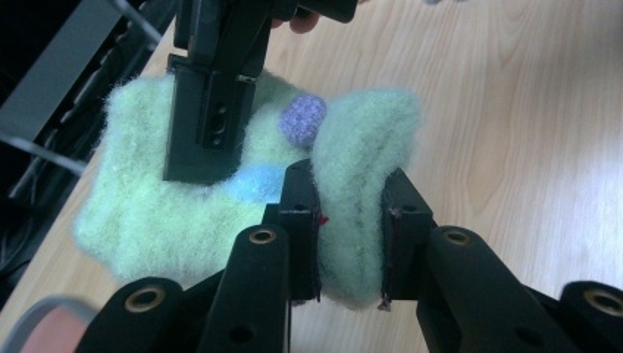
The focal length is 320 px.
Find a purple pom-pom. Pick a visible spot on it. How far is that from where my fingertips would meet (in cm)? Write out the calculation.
Where the fingertips would meet: at (340, 195), depth ≈ 11.2 cm
Purple pom-pom: at (303, 113), depth ≈ 10.0 cm
Ahead = object depth - fingertip depth = 10.0 - 11.2 = -1.2 cm
Right of the fingertips ≈ -1.3 cm
Down from the fingertips ≈ -2.6 cm
Straight-line distance = √(ahead² + right² + down²) = √((-1.2)² + (-1.3)² + (-2.6)²) = 3.1 cm
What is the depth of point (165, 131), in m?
0.12
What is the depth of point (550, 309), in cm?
5.7
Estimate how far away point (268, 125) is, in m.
0.10
